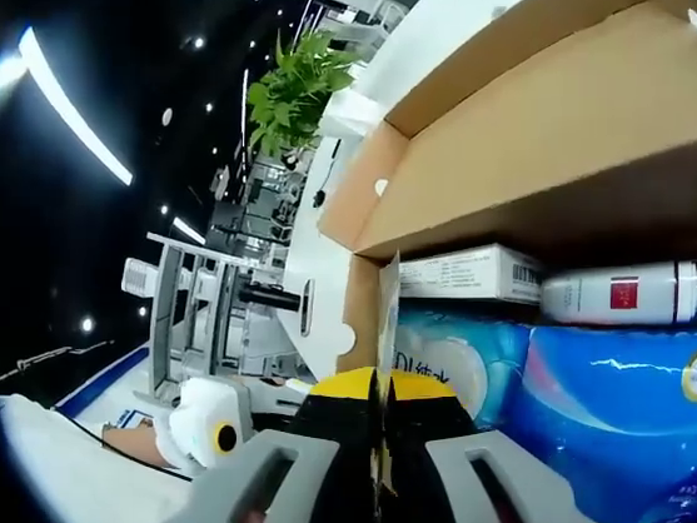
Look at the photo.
Input: distance camera point (439, 80)
Output: About 18.4 cm from the camera.
Input: Report the depth value at point (247, 283).
Output: The depth is 84.7 cm.
Input: Can you tell me which is farther away, point (358, 406) or point (409, 213)?
Output: Point (409, 213), I'd say.
Input: Point (280, 105) — depth?
Output: It's about 49.3 cm away.
Input: Please identify which of point (483, 387) and point (354, 143) is nearest the camera.
Output: Point (483, 387), I think.
Input: Judging from the image, how far is point (358, 406) from point (439, 80)?
Output: That's roughly 24.7 cm.
